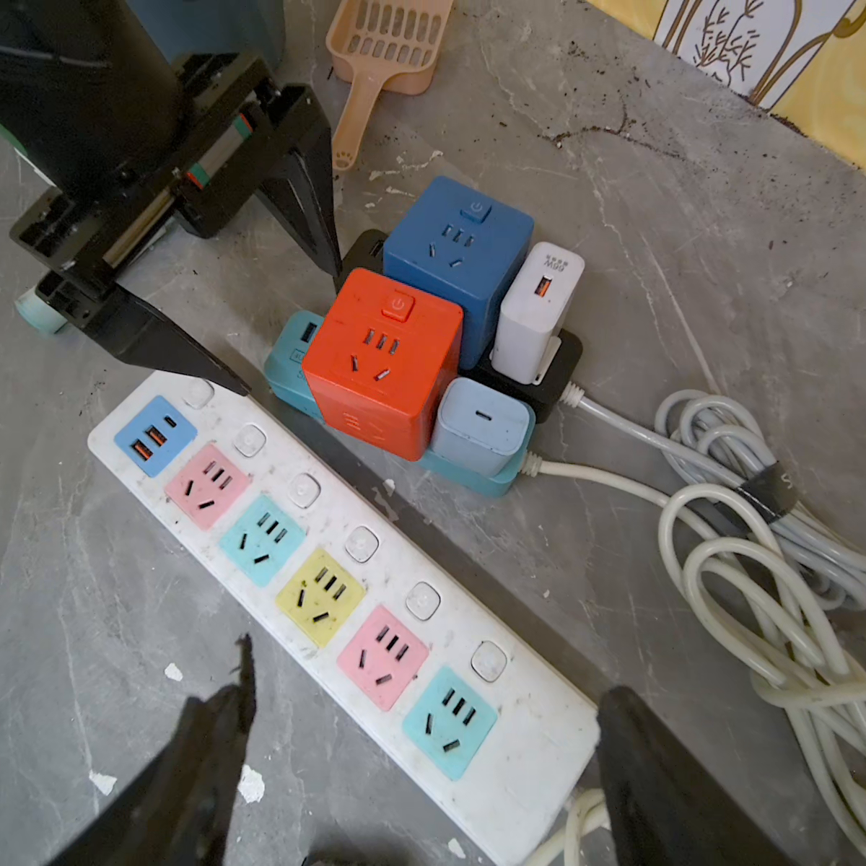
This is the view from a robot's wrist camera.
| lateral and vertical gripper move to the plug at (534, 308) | right 2.3 in and up 1.3 in |
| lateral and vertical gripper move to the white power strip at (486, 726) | right 1.3 in and down 5.0 in |
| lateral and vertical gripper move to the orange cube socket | left 0.6 in and up 0.7 in |
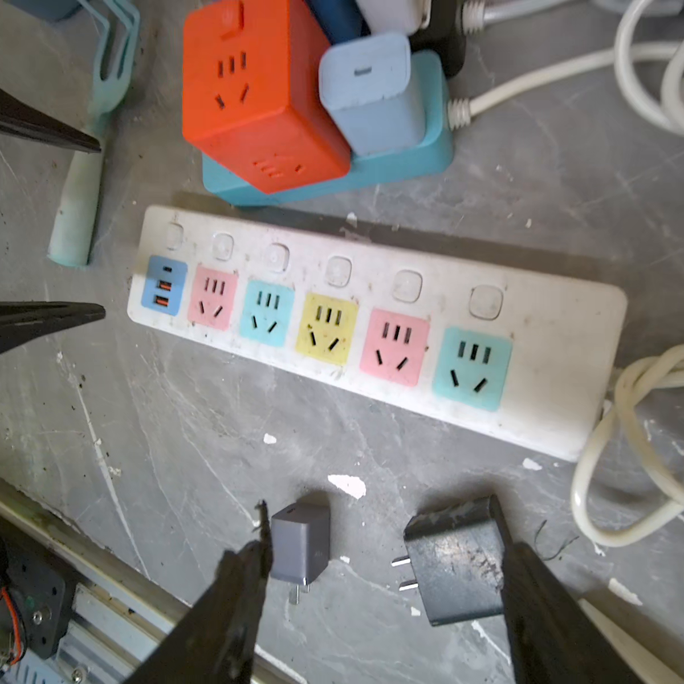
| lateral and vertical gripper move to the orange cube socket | left 2.1 in and up 3.7 in |
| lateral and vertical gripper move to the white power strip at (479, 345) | right 1.9 in and up 0.1 in |
